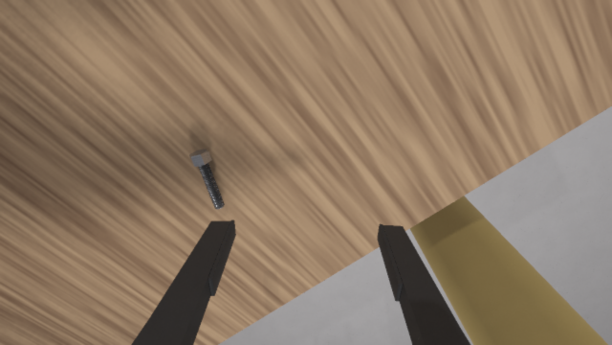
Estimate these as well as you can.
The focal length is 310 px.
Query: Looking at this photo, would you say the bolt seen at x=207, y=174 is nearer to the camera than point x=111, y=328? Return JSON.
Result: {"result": true}
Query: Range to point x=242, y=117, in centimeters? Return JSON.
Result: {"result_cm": 16.0}
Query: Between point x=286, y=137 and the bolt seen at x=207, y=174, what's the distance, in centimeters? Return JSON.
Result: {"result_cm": 4.7}
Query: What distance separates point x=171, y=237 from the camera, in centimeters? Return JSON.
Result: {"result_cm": 19.1}
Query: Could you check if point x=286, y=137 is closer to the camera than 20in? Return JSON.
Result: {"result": true}
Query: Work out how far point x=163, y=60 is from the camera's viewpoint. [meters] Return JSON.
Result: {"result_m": 0.147}
